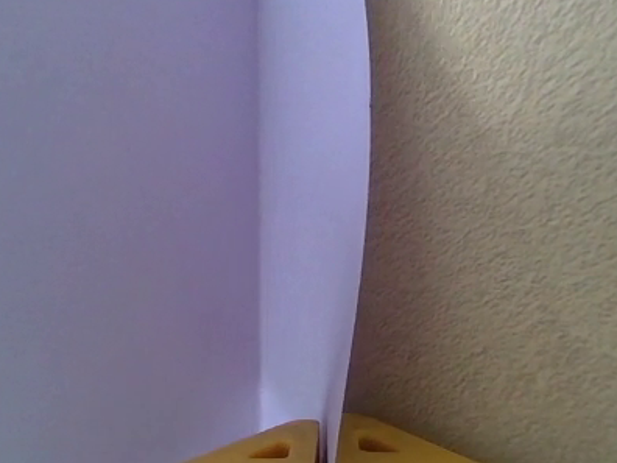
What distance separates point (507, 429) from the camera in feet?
0.253

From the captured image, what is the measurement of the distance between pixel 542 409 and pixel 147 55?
2.98 inches

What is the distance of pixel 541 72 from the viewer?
0.065 meters

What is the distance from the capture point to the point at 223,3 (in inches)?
3.57

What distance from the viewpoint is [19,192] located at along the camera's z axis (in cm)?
10.4

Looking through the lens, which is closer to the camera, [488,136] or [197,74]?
[488,136]

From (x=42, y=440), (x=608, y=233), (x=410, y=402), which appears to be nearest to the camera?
(x=608, y=233)

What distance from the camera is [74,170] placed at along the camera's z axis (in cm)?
10.2

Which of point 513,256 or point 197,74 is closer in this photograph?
point 513,256

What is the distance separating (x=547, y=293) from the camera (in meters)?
0.070

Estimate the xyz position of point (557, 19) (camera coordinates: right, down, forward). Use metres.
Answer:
(0.026, -0.022, 0.063)

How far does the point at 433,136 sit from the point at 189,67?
0.134 feet

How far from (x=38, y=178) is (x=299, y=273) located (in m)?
0.048

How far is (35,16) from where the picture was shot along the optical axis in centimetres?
9.9

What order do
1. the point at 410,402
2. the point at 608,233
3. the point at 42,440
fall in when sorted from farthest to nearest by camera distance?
the point at 42,440 > the point at 410,402 > the point at 608,233

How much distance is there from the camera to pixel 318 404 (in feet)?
0.303

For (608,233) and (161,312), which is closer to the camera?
(608,233)

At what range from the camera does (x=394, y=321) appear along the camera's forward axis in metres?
0.086

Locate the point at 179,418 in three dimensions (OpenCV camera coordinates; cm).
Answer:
(-2.3, 3.3, 11.0)

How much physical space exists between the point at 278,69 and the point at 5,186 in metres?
0.051

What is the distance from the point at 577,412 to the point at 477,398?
1.3 cm

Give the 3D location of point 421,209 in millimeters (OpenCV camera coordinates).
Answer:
(15, -3, 79)

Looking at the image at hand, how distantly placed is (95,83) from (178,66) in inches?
0.58
